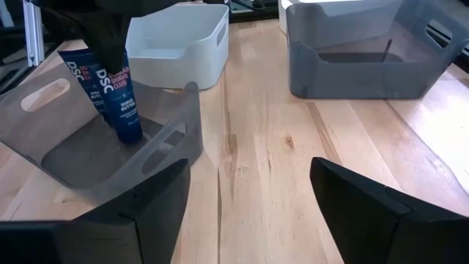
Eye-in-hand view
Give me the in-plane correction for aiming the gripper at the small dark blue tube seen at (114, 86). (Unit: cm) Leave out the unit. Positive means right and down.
[-13.2, -1.1]
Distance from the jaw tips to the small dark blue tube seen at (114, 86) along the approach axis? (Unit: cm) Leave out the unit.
14.7
